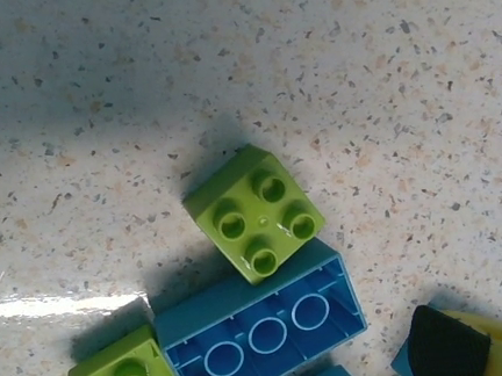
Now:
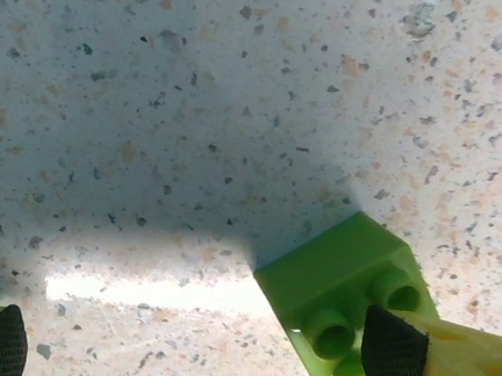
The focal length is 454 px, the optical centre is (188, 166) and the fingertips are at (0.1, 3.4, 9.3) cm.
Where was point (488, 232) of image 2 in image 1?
[315, 81]
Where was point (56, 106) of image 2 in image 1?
out of view
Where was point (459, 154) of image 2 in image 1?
[278, 18]
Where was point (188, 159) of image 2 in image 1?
[68, 30]
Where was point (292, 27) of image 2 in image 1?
out of view
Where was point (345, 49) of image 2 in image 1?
out of view
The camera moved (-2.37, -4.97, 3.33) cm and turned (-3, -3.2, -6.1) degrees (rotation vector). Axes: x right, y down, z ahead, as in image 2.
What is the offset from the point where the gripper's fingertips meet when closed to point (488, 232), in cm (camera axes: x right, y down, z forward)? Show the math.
Same point in image 1: (315, 81)
Lens distortion: small
Without the rotation = (315, 81) rotated by (3, 3.2, 6.1) degrees = (354, 70)
Disparity in y = 70 − 232 = -162 px
Pixels from centre = 70 − 166 = -96 px
Depth = (focal length × move down − pixels from centre × move ahead) ÷ disparity = (454 × (-4.97) − (-96) × 3.33) ÷ (-162) = (-2256.38 − (-319.68)) ÷ (-162) = -1936.7 ÷ (-162) = 12.0 cm
Right of the camera = (x − centre x) × depth ÷ focal length = (488 − 188) × 12.0 ÷ 454 = 7.9 cm
Down from the camera = (y − centre y) × depth ÷ focal length = (232 − 166) × 12.0 ÷ 454 = 1.7 cm
From the fingertips = (right, down, depth) − fingertips = (7.9, 1.7, 12.0) − (0.1, 3.4, 9.3) = (7.8, -1.7, 2.7) cm
Would closing now pinch that exact spot? no
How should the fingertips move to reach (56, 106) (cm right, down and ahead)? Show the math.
Same point in image 1: out of view, so can't triangulate
Estimated depth ≈ 9.5 cm
Right of the camera = (x − centre x) × depth ÷ focal length = (56 − 188) × 9.5 ÷ 454 = -2.8 cm
Down from the camera = (y − centre y) × depth ÷ focal length = (106 − 166) × 9.5 ÷ 454 = -1.3 cm
From the fingertips = (right, down, depth) − fingertips = (-2.8, -1.3, 9.5) − (0.1, 3.4, 9.3) = (-2.9, -4.7, 0.2) cm
Would closing now pinch that exact spot? no
